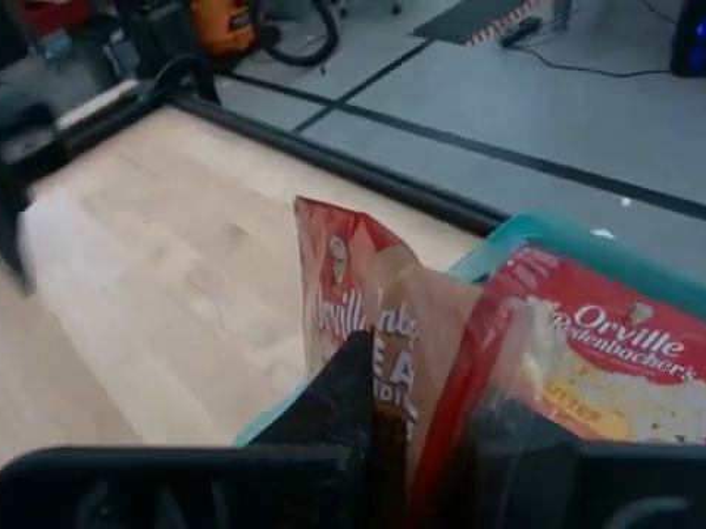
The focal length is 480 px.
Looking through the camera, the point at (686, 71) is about 198.7 cm away.
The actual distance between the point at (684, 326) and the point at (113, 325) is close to 41.9 cm.
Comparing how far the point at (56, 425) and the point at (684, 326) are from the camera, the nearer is the point at (684, 326).
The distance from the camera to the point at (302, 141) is 53.2 cm.
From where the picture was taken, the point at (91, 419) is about 35.0 cm away.
